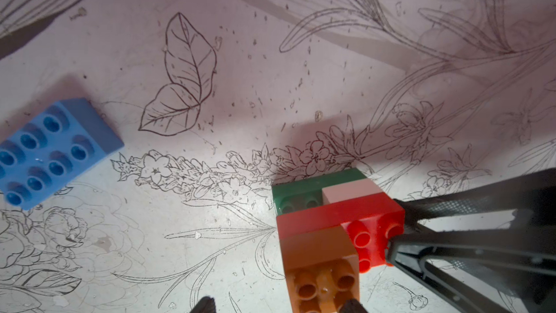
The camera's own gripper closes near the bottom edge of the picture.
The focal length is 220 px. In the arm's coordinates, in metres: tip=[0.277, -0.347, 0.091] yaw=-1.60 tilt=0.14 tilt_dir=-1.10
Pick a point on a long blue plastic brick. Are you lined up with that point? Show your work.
Long blue plastic brick: at (67, 139)
Going straight down, the gripper lands at: (268, 213)
Error right in the image ~ -0.107 m
Error up in the image ~ 0.060 m
Image right, in the arm's axes = (cos(yaw), sin(yaw)) = (cos(-1.60), sin(-1.60)) = (-0.029, -1.000)
Image up, in the arm's axes = (-sin(yaw), cos(yaw)) = (1.000, -0.029)
Move = error right * image right + error up * image up = -0.107 * (-0.029, -1.000) + 0.060 * (1.000, -0.029) = (0.063, 0.105) m
Target = tip + move = (0.277, -0.347) + (0.063, 0.105) = (0.340, -0.242) m
Length of the move = sqrt(0.063**2 + 0.105**2) = 0.122 m
Lined up (within 0.02 m)? 0.122 >= 0.02, so no
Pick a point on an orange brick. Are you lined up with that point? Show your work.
Orange brick: at (320, 258)
Going straight down, the gripper lands at: (268, 213)
Error right in the image ~ 0.017 m
Error up in the image ~ 0.022 m (measured parallel to the ground, though from here the point appears below the landing spot)
Image right, in the arm's axes = (cos(yaw), sin(yaw)) = (cos(-1.60), sin(-1.60)) = (-0.029, -1.000)
Image up, in the arm's axes = (-sin(yaw), cos(yaw)) = (1.000, -0.029)
Move = error right * image right + error up * image up = 0.017 * (-0.029, -1.000) + 0.022 * (1.000, -0.029) = (0.022, -0.018) m
Target = tip + move = (0.277, -0.347) + (0.022, -0.018) = (0.299, -0.365) m
Length of the move = sqrt(0.022**2 + (-0.018)**2) = 0.028 m
Lined up (within 0.02 m)? 0.028 >= 0.02, so no
